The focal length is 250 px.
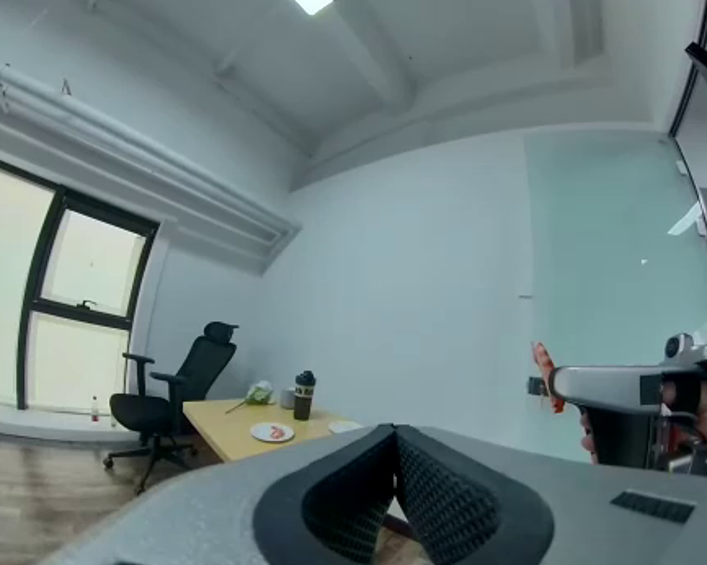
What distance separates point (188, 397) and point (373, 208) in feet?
6.247

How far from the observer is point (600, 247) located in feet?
2.647

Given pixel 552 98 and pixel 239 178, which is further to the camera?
pixel 239 178

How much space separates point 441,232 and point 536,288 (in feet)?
2.105

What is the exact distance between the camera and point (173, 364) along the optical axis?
187.1 cm

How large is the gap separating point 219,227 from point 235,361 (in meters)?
1.279

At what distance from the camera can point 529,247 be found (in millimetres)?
1068

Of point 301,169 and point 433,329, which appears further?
point 301,169

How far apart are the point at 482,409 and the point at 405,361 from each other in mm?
497

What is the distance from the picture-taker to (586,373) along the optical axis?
4.32 inches

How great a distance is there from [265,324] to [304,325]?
0.575m

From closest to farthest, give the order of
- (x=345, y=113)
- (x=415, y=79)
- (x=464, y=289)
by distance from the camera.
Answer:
(x=464, y=289)
(x=415, y=79)
(x=345, y=113)

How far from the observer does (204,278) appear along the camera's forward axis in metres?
2.124

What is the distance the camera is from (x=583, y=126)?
0.954m

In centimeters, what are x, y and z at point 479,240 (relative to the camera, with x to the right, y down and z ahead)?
(69.1, -24.5, 125.6)

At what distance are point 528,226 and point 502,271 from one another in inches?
11.57

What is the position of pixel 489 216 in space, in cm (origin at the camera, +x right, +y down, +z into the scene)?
(75.4, -39.2, 125.3)

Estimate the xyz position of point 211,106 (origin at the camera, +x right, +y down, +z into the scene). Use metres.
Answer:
(-1.337, -1.607, 1.933)

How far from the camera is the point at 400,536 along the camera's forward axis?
3.329 feet

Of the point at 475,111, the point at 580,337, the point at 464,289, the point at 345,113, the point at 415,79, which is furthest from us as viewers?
the point at 345,113

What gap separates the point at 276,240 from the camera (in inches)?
99.90

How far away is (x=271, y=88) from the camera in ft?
7.126

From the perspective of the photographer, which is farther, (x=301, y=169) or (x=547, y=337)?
(x=301, y=169)
